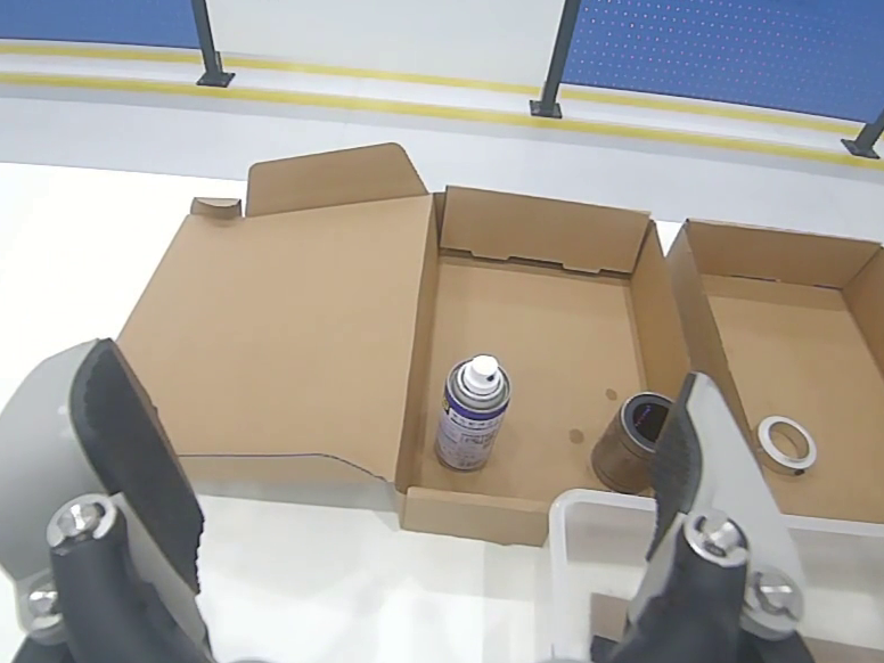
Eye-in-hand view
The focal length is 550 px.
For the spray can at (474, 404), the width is 0.041 metres.
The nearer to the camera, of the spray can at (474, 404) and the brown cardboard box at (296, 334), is the spray can.
